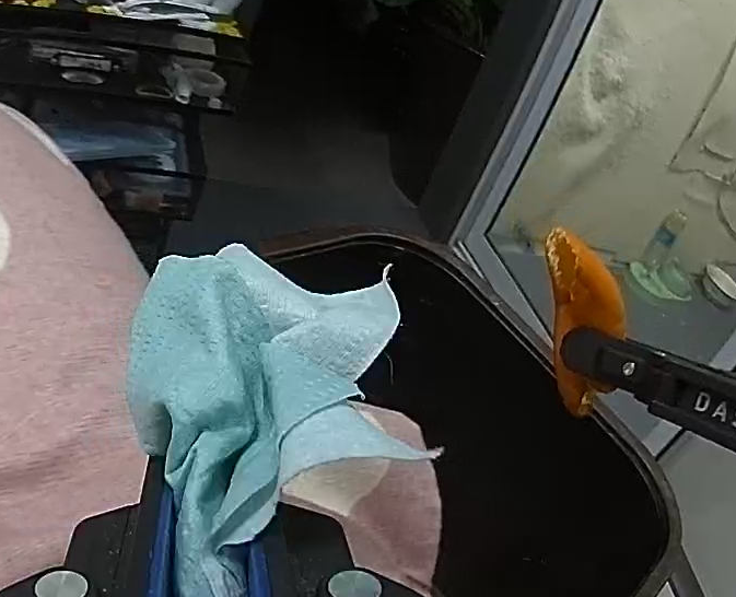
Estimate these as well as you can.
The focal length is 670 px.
Give the depth of the surface at (x=640, y=488) relative to the camera. Use inches. Leave out the unit.
Answer: 15.3
Give the depth of the surface at (x=445, y=128) relative to the camera. Use inches. Leave out the unit.
Answer: 78.7
Give the depth of the surface at (x=319, y=81) relative to the camera. Use inches. Leave out the unit.
Answer: 100.8
Give the depth of the surface at (x=290, y=372) relative to the camera. Use inches. Leave out the unit.
Answer: 4.4
